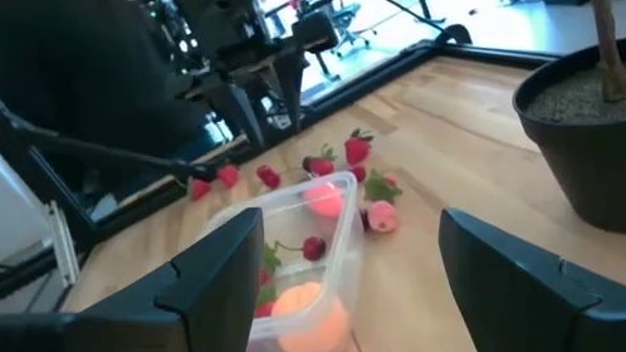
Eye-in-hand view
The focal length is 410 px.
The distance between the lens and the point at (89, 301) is 56.2 centimeters.
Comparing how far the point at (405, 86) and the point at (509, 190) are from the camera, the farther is the point at (405, 86).
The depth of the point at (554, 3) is 310.0 centimeters.
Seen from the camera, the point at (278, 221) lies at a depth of 42.4 centimeters.
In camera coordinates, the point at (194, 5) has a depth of 38.2 centimeters.
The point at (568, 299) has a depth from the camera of 6.2 centimeters.
